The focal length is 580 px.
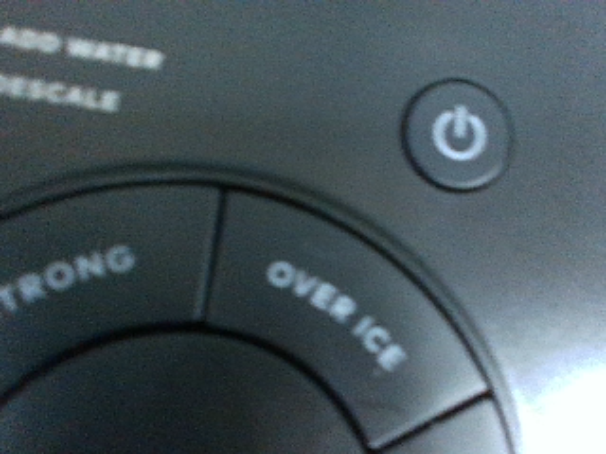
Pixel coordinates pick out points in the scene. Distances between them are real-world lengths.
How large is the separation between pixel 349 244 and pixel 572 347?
26mm

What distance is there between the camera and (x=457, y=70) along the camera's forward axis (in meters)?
0.06

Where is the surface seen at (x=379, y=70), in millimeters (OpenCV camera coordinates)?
(7, -16, 61)

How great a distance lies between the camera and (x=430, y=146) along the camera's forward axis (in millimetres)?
60

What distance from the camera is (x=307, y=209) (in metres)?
0.06

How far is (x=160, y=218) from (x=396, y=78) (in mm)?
28

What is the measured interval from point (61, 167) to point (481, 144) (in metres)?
0.04

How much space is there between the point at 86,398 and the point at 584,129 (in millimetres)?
57

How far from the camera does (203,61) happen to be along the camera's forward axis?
57 mm

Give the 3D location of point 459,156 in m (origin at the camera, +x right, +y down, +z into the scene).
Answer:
(0.015, -0.007, 0.061)

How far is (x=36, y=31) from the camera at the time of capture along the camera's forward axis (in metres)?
0.06

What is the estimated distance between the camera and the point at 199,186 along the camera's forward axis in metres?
0.06

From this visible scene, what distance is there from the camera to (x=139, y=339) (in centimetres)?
5.2

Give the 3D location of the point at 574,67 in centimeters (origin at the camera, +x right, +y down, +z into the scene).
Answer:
(2.9, -1.8, 6.5)

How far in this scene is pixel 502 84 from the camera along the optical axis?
63 millimetres

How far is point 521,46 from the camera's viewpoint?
0.07m

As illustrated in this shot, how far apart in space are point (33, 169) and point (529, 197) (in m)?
0.05

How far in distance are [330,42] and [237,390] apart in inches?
1.41
